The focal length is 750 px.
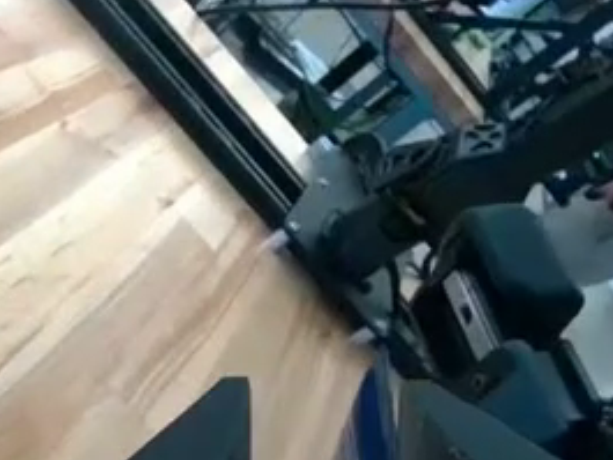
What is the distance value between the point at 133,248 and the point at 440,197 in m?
0.233

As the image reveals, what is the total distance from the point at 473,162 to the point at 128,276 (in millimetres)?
256

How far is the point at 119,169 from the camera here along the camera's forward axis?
0.516 meters

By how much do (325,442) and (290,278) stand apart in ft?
0.487

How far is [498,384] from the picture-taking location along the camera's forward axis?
208 mm

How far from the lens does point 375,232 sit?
2.023ft

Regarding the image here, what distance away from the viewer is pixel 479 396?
8.33 inches

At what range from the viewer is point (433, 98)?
1.701 metres

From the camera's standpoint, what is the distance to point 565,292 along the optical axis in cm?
22.8

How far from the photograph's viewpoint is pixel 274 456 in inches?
18.32

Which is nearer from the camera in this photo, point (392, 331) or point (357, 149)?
point (392, 331)

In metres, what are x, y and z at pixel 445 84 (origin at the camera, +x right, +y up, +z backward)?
(0.297, 0.313, -1.685)

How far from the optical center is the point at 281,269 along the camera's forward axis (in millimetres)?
609

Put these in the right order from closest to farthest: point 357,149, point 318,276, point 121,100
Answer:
point 121,100 → point 318,276 → point 357,149

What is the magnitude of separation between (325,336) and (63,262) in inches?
9.71

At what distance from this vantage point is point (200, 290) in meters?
0.506

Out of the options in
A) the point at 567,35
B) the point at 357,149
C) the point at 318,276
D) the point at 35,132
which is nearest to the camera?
the point at 35,132

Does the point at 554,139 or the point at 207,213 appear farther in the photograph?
the point at 207,213

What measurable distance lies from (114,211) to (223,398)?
408 millimetres

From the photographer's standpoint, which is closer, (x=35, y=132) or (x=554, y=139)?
(x=35, y=132)

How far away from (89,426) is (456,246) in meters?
0.221

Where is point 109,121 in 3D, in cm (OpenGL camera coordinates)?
(-14.4, 7.9, -54.4)

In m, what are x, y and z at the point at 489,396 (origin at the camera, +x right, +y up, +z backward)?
(0.050, -0.046, -0.208)
